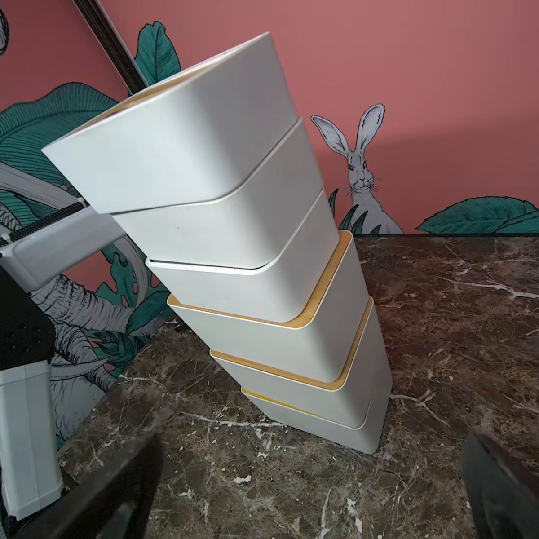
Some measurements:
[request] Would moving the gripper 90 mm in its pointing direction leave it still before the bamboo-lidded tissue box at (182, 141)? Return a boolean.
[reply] True
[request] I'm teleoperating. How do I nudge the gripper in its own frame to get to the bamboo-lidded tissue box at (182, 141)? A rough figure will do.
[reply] 0.07 m to the left, 0.08 m up, 0.12 m forward.
